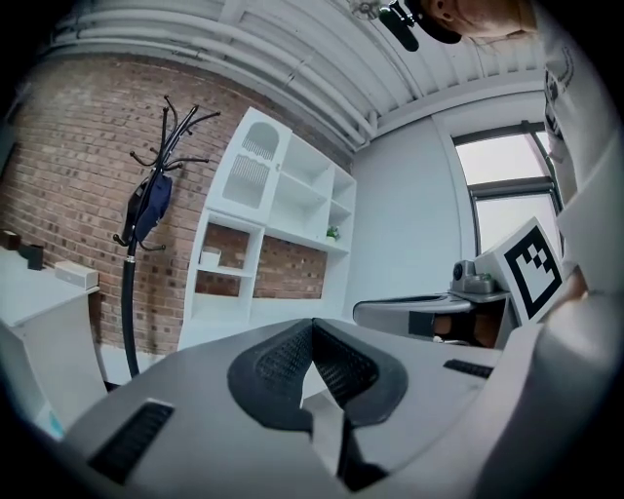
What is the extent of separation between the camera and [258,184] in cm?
71.5

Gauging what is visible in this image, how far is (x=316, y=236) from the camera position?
1.05 metres

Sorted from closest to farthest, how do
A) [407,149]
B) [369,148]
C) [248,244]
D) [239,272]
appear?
[239,272] → [248,244] → [407,149] → [369,148]

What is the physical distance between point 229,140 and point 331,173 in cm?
83.0

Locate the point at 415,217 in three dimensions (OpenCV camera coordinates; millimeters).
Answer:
(921, -251, 1129)

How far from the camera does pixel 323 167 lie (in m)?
1.15

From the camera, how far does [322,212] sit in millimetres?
1072

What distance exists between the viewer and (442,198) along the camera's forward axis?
96.6 cm

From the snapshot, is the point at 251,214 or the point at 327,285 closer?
the point at 251,214

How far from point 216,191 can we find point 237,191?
3.87 inches

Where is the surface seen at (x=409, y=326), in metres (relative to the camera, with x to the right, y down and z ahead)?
(0.082, 0.066, 0.100)

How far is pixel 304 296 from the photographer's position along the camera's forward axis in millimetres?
1280

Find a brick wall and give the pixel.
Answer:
[68,176]

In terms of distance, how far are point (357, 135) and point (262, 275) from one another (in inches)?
68.32

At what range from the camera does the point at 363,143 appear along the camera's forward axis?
1.50 meters

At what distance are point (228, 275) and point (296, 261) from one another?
55.2 centimetres

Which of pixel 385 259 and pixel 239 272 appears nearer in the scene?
pixel 239 272

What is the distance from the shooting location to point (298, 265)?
125.2 cm
